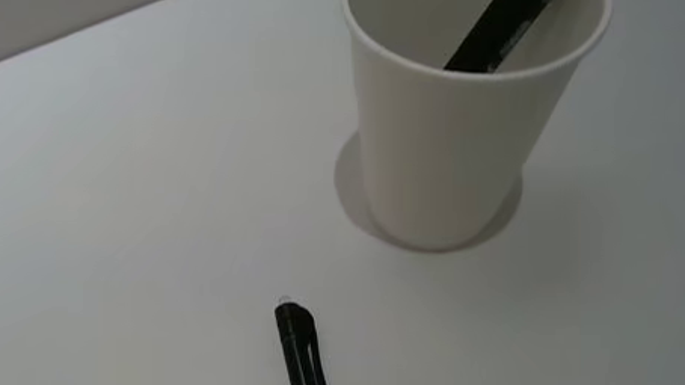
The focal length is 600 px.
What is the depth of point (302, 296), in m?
0.270
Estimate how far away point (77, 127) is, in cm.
34.6
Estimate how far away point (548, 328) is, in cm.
24.7
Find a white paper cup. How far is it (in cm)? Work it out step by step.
Position in the image: (447, 136)
Edge pixels: (345, 17), (541, 129)
Size in the image = sqrt((541 - 345)^2 + (129 - 17)^2) = 226 px
Physical size: about 8.3 cm
Distance = focal length * physical size / size in the image = 600 * 8.3 / 226 = 22.0 cm
